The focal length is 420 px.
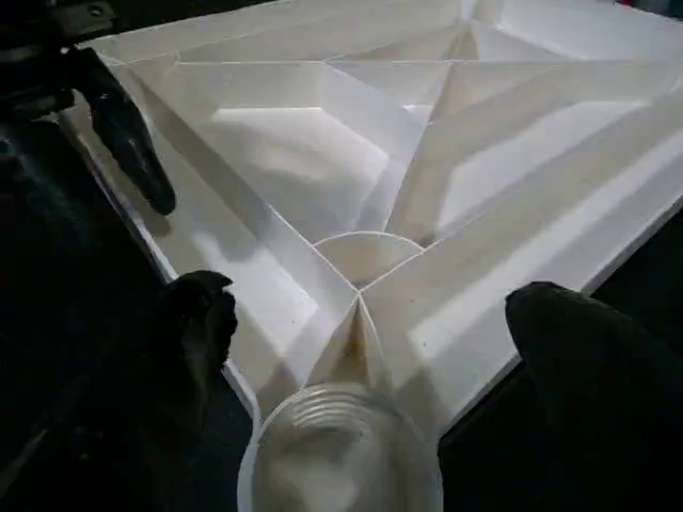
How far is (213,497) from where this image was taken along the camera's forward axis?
0.426 ft

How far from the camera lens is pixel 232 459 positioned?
139 mm

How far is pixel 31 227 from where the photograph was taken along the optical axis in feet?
0.697

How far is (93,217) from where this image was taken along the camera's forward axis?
221mm

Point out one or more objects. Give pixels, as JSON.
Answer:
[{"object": "round corner socket", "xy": [346, 447]}]

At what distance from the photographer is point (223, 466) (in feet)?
0.449

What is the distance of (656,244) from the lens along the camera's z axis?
0.756 ft

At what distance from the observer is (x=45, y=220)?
21.6cm

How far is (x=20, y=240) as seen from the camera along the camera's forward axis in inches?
8.09
